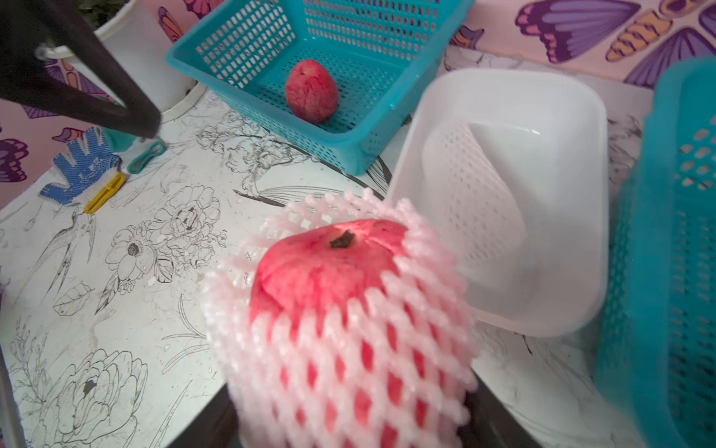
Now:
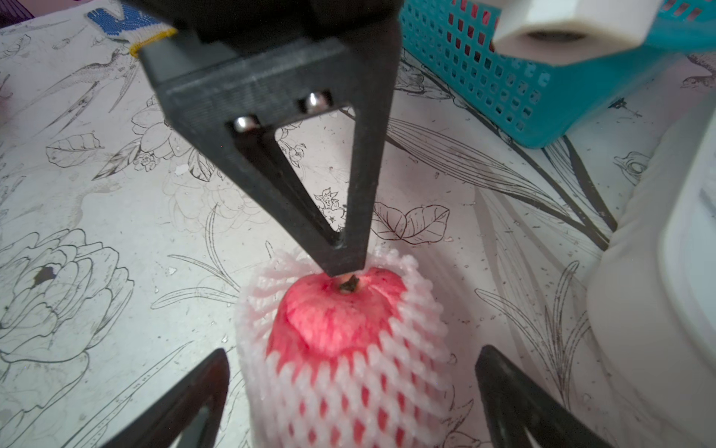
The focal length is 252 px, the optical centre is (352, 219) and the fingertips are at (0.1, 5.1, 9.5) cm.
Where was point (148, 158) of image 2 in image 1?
[127, 283]
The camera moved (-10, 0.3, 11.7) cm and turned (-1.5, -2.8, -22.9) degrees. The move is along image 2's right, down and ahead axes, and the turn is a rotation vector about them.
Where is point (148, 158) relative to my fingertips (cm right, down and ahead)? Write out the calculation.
In image 1: (127, 283)
Lens distortion: small, but non-square pixels can throw off triangulation
Depth: about 22.7 cm
Right of the camera: about -18.4 cm
Down from the camera: about -5.2 cm
From the fingertips = (right, down, depth) - fingertips = (-18.4, -5.2, 22.7) - (0.1, 5.1, 9.5) = (-18.5, -10.3, 13.2) cm
Is that point where the fingertips would close? no
